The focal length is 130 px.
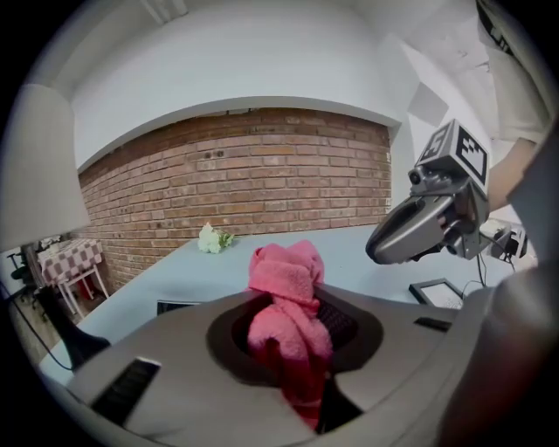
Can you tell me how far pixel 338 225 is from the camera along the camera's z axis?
0.731m

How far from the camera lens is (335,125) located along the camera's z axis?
2.057 feet

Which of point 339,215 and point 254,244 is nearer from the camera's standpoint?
point 254,244

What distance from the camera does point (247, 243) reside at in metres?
0.568

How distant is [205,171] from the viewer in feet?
1.985

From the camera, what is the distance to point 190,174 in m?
0.596

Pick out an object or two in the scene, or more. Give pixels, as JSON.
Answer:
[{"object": "cloth", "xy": [285, 306]}]

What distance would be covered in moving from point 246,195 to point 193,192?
299 mm

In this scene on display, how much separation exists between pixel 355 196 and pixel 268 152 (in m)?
0.550

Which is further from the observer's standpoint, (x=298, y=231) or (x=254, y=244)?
(x=298, y=231)

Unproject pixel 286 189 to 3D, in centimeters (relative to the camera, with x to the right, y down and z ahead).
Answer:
(0.9, -16.3, 66.8)

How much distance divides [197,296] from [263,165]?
0.606 meters

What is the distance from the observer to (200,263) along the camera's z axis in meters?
0.382

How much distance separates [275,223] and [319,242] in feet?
0.846

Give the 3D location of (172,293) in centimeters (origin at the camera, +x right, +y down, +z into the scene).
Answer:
(-26.6, 17.4, 23.0)

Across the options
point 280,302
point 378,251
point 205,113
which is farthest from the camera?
point 205,113

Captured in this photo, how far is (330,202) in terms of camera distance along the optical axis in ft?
2.307

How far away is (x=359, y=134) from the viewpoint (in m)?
0.648
